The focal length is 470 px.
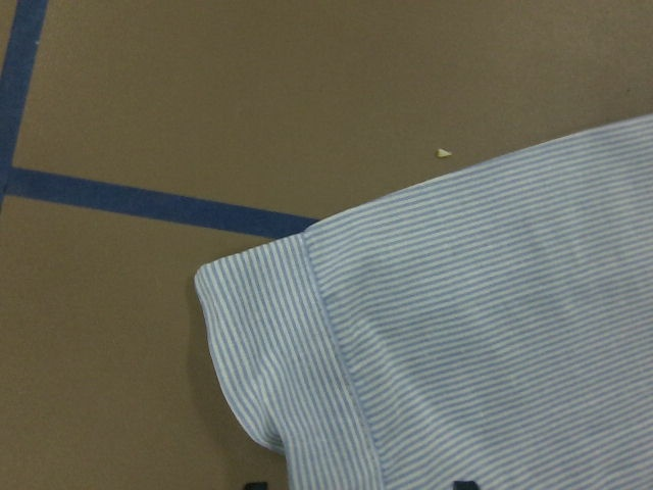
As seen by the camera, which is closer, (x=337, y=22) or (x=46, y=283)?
(x=46, y=283)

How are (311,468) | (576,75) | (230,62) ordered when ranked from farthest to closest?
(576,75)
(230,62)
(311,468)

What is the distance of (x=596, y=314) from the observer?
186 millimetres

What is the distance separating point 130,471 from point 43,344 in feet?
0.170

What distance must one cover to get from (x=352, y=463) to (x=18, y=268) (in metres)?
0.130

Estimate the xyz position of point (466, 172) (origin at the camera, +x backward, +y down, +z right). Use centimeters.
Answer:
(-18.5, -3.0, 5.4)

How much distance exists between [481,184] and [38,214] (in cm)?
16.1

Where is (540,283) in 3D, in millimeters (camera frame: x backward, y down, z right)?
(-184, 14, 83)

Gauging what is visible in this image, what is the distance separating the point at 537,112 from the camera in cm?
19.4

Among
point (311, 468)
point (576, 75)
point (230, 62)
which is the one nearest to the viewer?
point (311, 468)

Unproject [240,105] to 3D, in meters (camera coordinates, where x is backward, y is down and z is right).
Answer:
(-0.176, -0.053, -0.032)

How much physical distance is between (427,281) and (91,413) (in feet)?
0.412

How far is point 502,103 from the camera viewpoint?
0.630ft

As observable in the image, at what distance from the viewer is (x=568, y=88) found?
0.197 meters

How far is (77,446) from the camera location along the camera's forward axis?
158mm

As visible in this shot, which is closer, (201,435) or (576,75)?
(201,435)

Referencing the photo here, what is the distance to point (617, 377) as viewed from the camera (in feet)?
0.609

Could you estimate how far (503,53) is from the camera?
0.194 metres

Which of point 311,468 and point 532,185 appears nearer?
point 311,468

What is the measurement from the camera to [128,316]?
6.46 inches

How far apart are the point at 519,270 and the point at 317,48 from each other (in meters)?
0.116

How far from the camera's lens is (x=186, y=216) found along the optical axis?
0.170m

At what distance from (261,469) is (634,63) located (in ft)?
0.733
